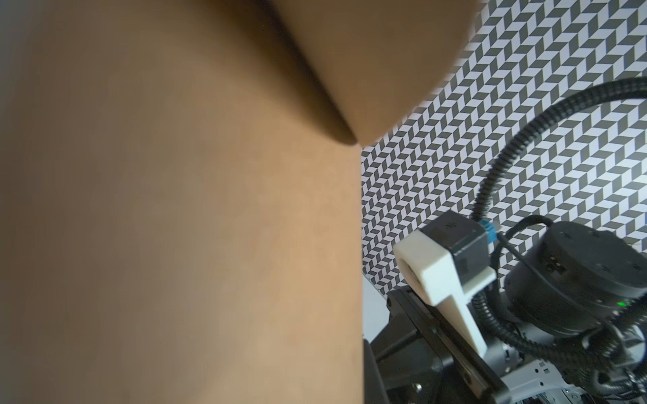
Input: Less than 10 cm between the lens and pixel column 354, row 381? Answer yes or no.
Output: Yes.
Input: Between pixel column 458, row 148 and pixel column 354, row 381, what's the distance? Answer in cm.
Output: 66.3 cm or so.
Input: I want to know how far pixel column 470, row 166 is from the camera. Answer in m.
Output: About 0.605 m.
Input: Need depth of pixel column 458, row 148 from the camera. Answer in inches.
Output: It's about 23.9 in away.
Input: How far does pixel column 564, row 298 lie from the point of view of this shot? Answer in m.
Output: Estimated at 0.146 m.
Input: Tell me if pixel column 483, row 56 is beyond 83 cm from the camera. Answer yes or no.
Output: No.
